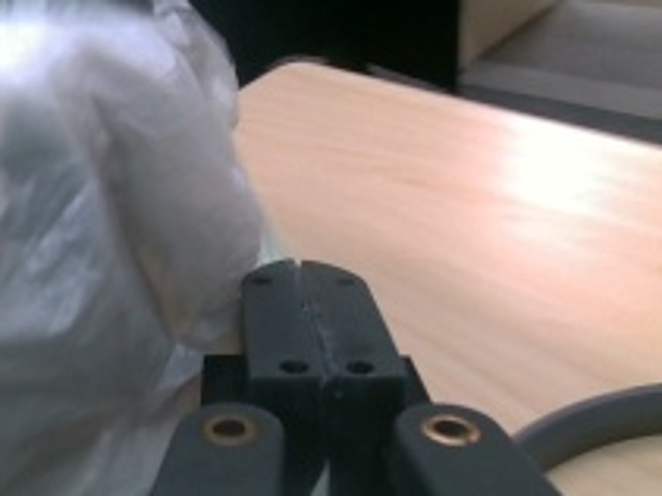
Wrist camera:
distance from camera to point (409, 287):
0.431 m
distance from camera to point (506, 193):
0.488 m
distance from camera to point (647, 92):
1.776 m
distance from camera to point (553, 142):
0.524 m
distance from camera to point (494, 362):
0.373 m
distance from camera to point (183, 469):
0.062 m
